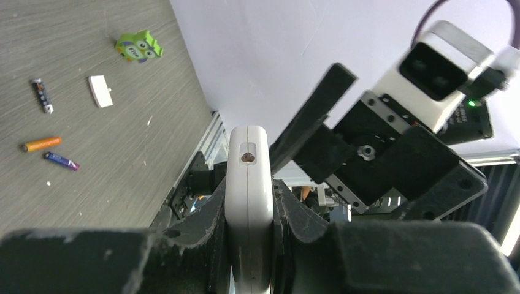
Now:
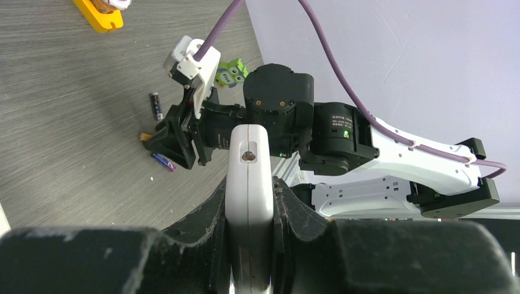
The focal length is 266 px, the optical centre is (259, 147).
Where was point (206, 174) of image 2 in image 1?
[119, 164]
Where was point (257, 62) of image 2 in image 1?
[171, 27]
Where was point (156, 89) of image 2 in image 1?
[38, 73]
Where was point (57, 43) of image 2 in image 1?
out of view
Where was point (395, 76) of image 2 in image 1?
[313, 49]
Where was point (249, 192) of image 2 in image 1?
moved
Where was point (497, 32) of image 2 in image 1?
[397, 14]
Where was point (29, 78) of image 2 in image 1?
out of view
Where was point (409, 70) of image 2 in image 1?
[325, 44]
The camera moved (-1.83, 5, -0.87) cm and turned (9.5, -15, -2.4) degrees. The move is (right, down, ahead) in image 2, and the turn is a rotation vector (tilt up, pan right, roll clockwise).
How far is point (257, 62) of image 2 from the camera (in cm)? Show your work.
In image 1: (171, 27)
Lens distortion: small
Without the rotation = (171, 27) rotated by (-9.5, 15, 2.4) degrees = (250, 79)
Shift in y = 79 - 62 = 17 px
Pixels from centre = 79 - 147 = -68 px
Depth = (focal length * move down - pixels from centre * move ahead) / shift = (266 * 5 - (-68) * (-0.87)) / 17 = (1330 - 59.16) / 17 = 1270.84 / 17 = 74.8 cm
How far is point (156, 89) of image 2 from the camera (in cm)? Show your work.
In image 1: (38, 73)
Lens distortion: small
Without the rotation = (38, 73) rotated by (-9.5, 15, 2.4) degrees = (143, 120)
Shift in y = 120 - 89 = 31 px
Pixels from centre = 120 - 147 = -27 px
Depth = (focal length * move down - pixels from centre * move ahead) / shift = (266 * 5 - (-27) * (-0.87)) / 31 = (1330 - 23.49) / 31 = 1306.51 / 31 = 42.1 cm
